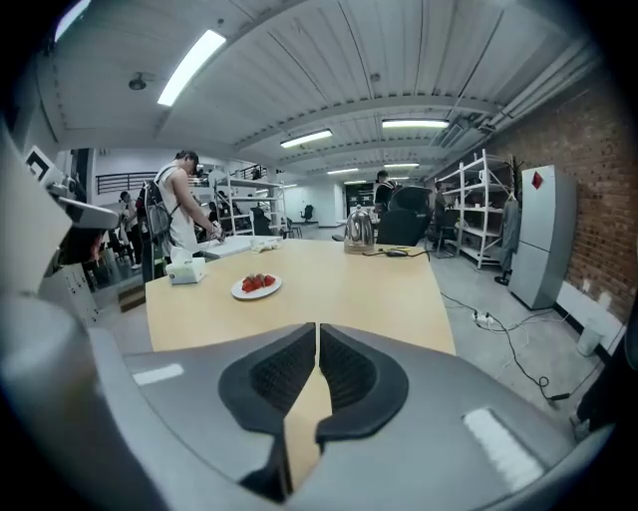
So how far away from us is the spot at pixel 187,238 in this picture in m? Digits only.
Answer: 0.89
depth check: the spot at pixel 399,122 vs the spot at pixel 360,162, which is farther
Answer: spot at pixel 360,162
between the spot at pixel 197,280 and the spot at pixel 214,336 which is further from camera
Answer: spot at pixel 197,280
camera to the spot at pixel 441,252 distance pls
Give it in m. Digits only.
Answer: 2.91
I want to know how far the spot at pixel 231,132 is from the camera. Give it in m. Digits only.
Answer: 2.42
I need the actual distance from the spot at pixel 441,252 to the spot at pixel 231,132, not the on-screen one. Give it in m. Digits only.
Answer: 5.30
